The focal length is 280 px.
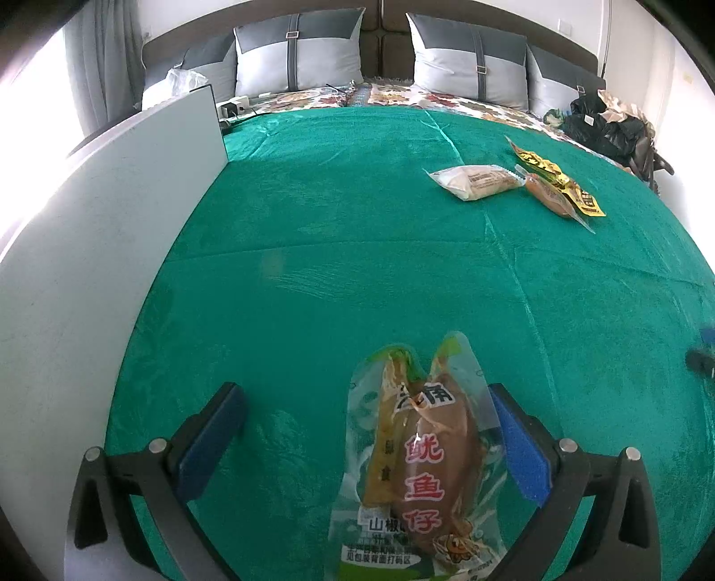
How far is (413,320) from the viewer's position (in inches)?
5.37

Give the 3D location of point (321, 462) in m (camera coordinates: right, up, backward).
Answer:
(-0.016, -0.062, -0.097)

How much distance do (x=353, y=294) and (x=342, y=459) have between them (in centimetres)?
8.3

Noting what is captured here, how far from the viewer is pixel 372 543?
2.82 inches

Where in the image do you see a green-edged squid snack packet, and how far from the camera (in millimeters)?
(419,468), 74 millimeters

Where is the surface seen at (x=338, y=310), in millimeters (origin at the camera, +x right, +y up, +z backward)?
(-12, -2, -140)

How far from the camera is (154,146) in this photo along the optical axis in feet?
0.429

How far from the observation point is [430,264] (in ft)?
0.523

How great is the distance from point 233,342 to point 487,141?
39.4 centimetres

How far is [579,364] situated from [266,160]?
0.326 metres

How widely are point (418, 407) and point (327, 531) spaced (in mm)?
62

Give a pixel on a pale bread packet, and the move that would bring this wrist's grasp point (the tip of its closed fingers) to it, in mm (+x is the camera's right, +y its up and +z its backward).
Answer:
[475, 180], offset (94, 138, -65)

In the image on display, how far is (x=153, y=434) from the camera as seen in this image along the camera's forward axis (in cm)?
9.6

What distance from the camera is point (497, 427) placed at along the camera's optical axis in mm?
91

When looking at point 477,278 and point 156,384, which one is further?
point 477,278

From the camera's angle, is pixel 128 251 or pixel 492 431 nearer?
pixel 492 431

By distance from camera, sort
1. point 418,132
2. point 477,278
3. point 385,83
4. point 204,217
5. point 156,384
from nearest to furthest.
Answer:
point 156,384 < point 477,278 < point 204,217 < point 418,132 < point 385,83

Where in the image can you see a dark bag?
(608, 125)

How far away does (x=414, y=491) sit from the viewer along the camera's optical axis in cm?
7.1

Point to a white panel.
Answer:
(90, 232)

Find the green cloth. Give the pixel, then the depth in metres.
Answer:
(358, 250), 0.166 metres

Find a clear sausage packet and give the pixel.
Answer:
[551,196]

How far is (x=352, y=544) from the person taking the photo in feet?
0.250
